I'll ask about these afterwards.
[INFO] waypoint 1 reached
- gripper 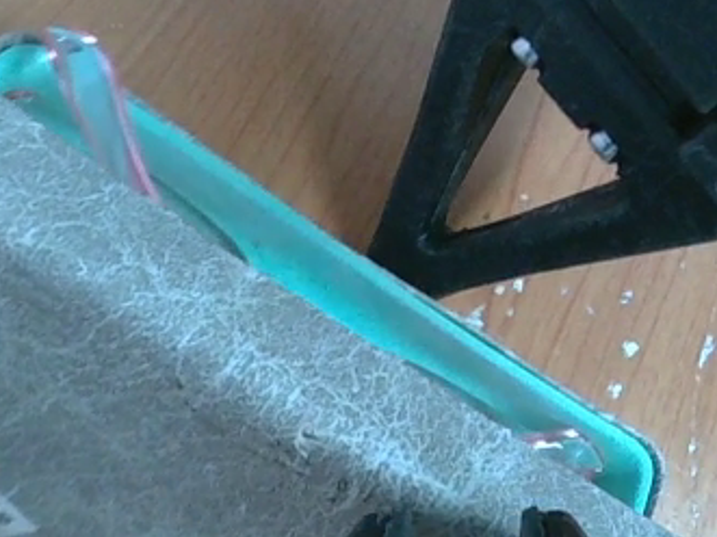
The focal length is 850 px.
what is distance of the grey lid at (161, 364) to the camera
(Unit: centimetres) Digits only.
9.2
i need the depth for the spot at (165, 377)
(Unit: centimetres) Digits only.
9.3
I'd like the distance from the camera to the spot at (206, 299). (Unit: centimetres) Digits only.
9.5
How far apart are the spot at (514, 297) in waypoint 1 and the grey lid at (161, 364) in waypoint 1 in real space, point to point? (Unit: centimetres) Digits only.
12.4
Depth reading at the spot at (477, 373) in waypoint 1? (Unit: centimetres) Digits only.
17.0
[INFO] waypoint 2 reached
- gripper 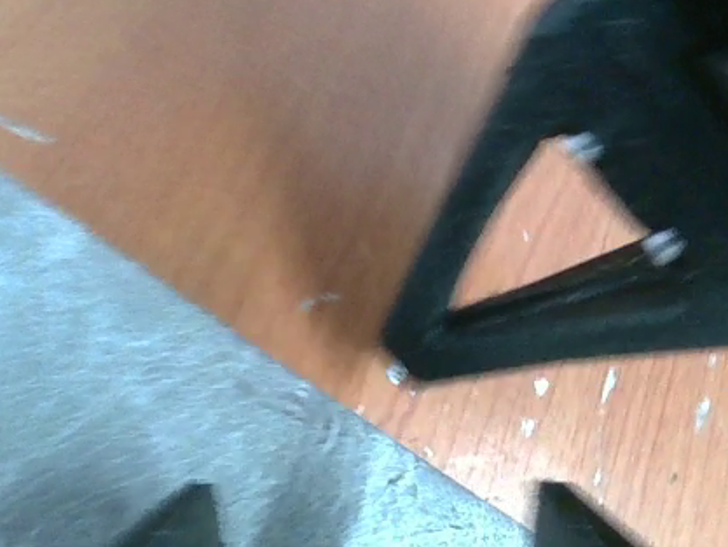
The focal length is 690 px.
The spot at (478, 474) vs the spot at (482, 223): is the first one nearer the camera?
no
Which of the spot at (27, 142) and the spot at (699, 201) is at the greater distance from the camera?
spot at (27, 142)
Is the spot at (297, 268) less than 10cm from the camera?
no
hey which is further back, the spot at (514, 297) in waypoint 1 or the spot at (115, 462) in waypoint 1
spot at (514, 297) in waypoint 1
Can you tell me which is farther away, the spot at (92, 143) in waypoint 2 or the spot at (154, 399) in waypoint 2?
spot at (92, 143) in waypoint 2
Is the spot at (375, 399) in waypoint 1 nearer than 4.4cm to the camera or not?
no
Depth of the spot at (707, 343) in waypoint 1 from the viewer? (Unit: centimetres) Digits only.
21.6
